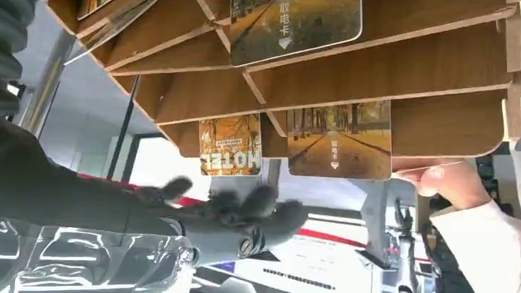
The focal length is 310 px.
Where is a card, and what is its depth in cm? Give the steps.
Position in the image: (338, 140)
Opposite edges: (287, 140), (390, 140)
Size in pixels = 390 - 287 = 103 px
Actual size ~ 5.1 cm
Depth = focal length * actual size / size in pixels = 310 * 5.1 / 103 = 15.3 cm
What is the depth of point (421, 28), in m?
0.101
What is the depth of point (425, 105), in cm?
13.8
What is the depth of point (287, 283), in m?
6.114
